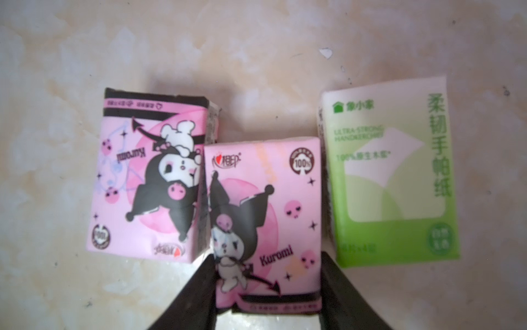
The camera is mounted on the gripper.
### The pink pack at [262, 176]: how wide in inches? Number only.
1.8

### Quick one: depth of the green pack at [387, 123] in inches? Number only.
3.0

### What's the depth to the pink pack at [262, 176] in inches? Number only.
3.1

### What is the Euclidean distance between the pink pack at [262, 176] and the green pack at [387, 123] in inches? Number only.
2.2

